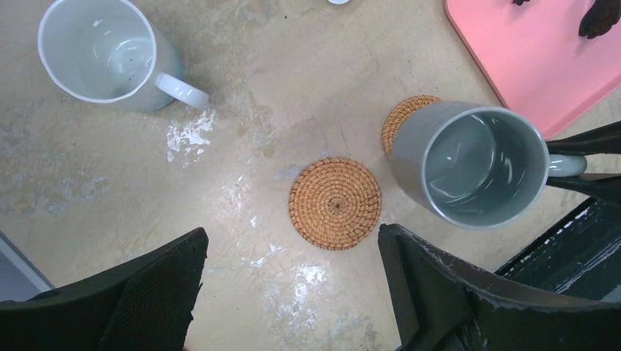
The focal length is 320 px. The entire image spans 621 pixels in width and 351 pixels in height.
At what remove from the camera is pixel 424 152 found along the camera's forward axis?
0.734ft

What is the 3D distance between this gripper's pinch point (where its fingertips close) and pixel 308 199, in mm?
210

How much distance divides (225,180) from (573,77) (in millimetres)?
434

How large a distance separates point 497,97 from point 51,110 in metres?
0.498

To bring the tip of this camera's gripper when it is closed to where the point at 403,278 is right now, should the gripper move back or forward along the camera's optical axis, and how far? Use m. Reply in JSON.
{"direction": "back", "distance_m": 0.027}

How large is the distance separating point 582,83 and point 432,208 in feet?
1.029

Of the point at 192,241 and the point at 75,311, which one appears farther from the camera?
the point at 192,241

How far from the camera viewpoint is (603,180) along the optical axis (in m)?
0.222

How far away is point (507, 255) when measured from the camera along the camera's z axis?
396 millimetres

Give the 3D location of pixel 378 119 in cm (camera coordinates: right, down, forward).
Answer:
(7.3, -6.8, 36.2)

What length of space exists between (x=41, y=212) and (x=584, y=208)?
644 mm

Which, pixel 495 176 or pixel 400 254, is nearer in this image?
pixel 400 254

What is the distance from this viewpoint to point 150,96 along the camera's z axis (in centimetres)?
27.6

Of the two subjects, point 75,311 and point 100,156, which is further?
point 100,156

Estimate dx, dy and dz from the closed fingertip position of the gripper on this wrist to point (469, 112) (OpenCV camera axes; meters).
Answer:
(0.113, -0.070, 0.066)

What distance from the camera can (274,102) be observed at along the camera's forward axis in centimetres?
34.8

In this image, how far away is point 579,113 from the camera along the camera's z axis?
0.376 meters

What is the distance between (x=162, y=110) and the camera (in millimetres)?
337

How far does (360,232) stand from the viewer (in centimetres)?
36.9

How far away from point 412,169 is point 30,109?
0.386 metres

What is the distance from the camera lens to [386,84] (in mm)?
359

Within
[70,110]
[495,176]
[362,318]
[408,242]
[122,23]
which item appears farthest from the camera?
[362,318]

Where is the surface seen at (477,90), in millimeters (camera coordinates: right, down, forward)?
(193, -105, 371)

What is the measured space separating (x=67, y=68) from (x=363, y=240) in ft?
1.090

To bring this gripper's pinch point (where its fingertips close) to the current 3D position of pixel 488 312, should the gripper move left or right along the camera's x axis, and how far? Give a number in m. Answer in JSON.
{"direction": "right", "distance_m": 0.044}

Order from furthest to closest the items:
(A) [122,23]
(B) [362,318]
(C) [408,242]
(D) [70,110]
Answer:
(B) [362,318], (D) [70,110], (A) [122,23], (C) [408,242]

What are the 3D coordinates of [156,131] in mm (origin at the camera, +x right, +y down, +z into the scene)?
(-172, -51, 338)
